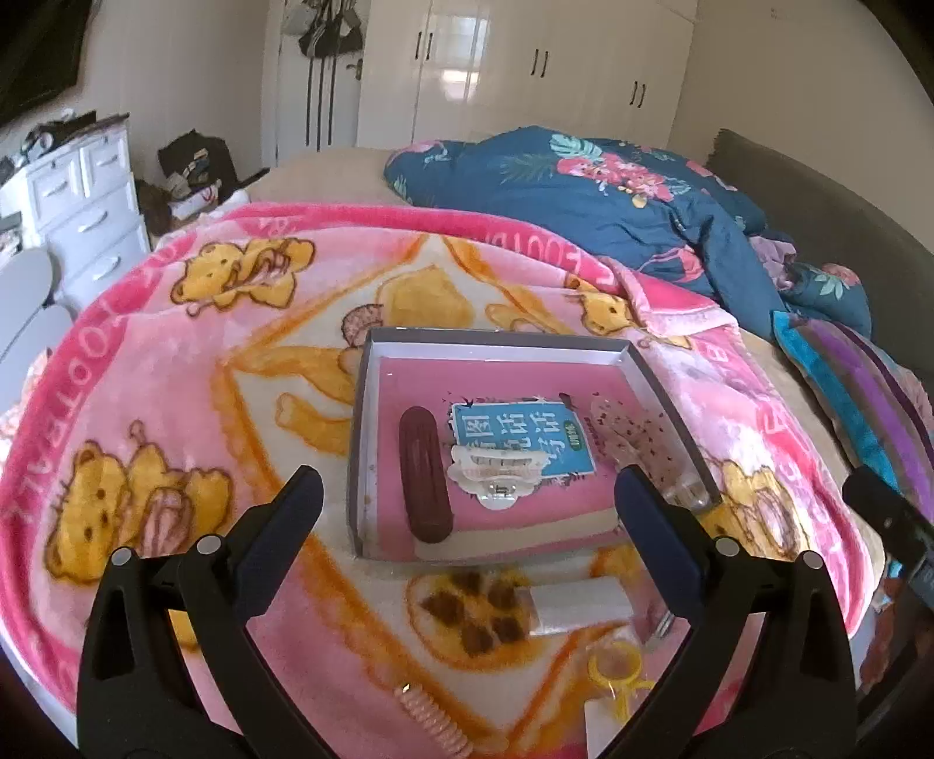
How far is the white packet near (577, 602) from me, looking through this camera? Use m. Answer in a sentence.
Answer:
The range from the camera to the white packet near (577, 602) is 0.196m.
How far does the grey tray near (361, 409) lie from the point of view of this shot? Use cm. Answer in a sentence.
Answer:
From the lens, the grey tray near (361, 409) is about 28.6cm away.
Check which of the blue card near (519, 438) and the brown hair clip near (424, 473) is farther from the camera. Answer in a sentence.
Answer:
When the blue card near (519, 438) and the brown hair clip near (424, 473) are compared by camera distance, the farther is the blue card.
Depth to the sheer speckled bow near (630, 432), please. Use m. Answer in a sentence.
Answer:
Measured from the camera, the sheer speckled bow near (630, 432) is 0.300m away.
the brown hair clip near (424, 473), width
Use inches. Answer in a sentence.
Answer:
From the image, the width of the brown hair clip near (424, 473) is estimated at 1.3in.
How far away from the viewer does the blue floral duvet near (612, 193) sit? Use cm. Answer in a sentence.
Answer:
The blue floral duvet near (612, 193) lies at roughly 52.9cm from the camera.
